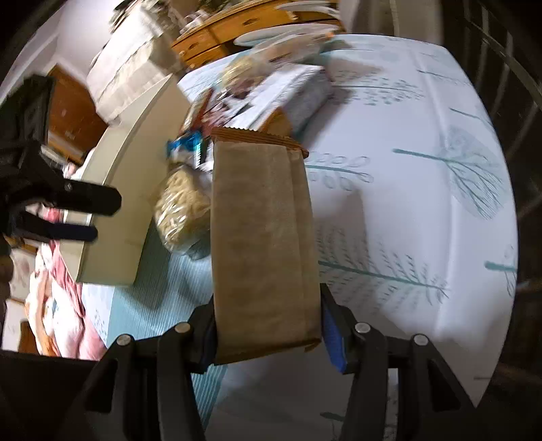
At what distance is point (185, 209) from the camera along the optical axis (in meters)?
0.178

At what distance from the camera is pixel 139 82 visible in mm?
1032

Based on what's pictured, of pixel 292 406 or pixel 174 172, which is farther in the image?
pixel 174 172

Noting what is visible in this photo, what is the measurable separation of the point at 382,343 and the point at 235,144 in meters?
0.128

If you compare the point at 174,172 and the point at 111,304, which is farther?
the point at 111,304

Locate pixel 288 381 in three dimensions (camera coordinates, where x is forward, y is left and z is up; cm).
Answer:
(13.2, -1.3, -11.5)

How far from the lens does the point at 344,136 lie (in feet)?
0.579

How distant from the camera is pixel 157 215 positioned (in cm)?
20.1

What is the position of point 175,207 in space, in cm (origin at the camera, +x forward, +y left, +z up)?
(18.7, 9.5, 2.6)

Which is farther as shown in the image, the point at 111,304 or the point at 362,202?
the point at 111,304

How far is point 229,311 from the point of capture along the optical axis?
0.090 metres

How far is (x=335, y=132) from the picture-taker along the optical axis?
0.595 ft

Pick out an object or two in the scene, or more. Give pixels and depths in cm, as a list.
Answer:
- paper bag [264,244]: 10.3 cm

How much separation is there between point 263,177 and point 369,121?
14.2 cm

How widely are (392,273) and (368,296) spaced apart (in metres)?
0.024

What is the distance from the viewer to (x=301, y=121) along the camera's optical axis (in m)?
0.195

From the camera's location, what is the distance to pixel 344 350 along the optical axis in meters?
0.070

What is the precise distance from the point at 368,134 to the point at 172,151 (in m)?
0.220
